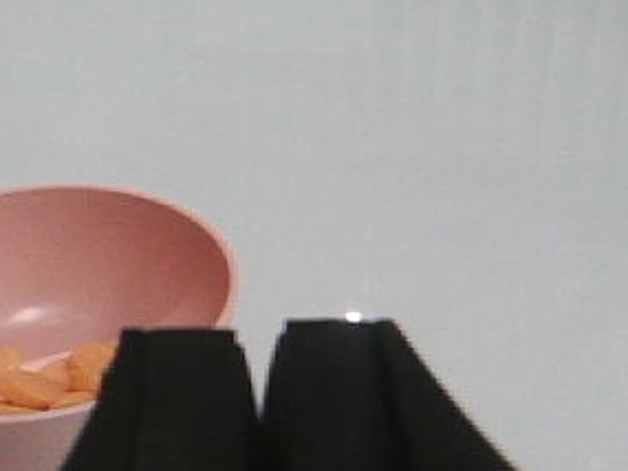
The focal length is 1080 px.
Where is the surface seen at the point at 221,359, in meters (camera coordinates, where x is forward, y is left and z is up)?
(0.108, 0.009, -0.012)

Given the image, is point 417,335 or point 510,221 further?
point 510,221

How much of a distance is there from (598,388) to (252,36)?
37.7cm

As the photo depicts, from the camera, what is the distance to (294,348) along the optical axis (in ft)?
0.37

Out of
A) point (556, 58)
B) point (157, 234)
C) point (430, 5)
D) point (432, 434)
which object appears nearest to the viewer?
point (432, 434)

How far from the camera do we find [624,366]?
431 mm

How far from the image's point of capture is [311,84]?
0.65 m

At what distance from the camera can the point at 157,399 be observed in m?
0.10

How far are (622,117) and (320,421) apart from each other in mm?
554

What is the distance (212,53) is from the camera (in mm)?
684

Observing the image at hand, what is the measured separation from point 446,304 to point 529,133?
0.579ft

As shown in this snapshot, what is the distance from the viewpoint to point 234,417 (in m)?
0.10

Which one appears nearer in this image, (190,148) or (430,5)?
(190,148)

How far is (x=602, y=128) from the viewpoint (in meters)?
0.61

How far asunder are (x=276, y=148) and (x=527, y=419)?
0.23 meters

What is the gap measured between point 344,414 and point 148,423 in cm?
1.8

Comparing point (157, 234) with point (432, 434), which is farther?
point (157, 234)

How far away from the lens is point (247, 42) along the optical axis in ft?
2.31

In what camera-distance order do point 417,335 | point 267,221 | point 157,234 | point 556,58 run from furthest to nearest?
point 556,58 > point 267,221 > point 417,335 > point 157,234

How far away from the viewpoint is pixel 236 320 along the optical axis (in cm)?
44.1

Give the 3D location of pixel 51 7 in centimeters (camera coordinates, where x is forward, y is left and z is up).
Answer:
(75.2, 18.7, 16.2)

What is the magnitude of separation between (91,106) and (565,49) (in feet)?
1.01

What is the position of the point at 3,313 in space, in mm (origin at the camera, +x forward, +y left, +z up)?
(403, 116, -29)
